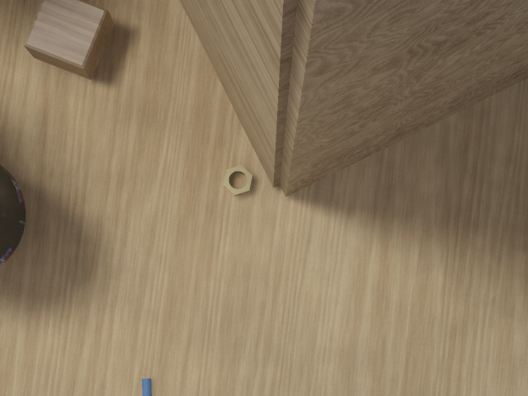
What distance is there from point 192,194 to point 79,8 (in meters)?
0.10

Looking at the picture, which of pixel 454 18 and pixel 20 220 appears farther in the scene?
pixel 20 220

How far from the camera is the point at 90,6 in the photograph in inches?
24.30

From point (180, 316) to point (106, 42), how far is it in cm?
13.7

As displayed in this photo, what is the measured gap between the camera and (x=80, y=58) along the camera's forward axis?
2.017 ft

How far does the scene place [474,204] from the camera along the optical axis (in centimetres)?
63.8

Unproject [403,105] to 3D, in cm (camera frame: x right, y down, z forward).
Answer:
(5.3, -3.5, 50.3)

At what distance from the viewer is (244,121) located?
23.91 inches

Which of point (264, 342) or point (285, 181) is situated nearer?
point (285, 181)

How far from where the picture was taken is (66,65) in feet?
2.06

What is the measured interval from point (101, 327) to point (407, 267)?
14.9cm

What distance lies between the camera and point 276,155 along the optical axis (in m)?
0.52

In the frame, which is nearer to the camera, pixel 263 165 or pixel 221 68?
pixel 221 68

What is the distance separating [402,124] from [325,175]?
2.72 inches

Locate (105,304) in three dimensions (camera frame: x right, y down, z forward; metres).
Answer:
(-0.076, 0.051, 0.633)

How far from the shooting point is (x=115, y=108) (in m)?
0.64

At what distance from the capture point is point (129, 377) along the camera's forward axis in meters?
0.63
